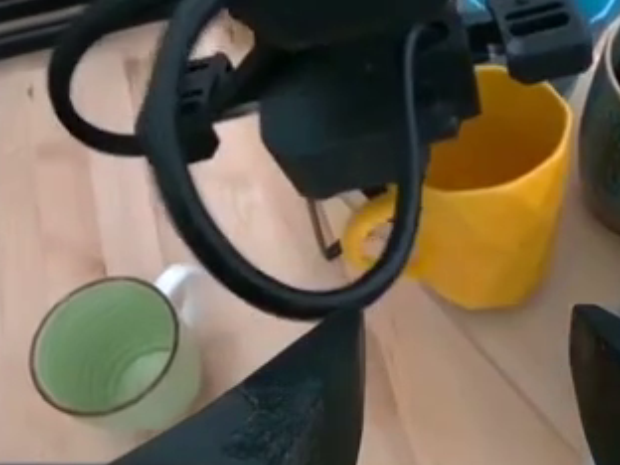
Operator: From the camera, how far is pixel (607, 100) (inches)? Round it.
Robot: 11 in.
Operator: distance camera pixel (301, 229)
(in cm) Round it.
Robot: 56 cm.
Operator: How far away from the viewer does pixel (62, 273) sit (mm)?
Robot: 570 mm.
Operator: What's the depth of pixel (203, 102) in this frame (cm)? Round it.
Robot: 25 cm.
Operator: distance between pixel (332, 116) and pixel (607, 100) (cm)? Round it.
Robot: 17 cm.
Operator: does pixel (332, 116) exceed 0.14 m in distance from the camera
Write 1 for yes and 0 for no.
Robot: 1
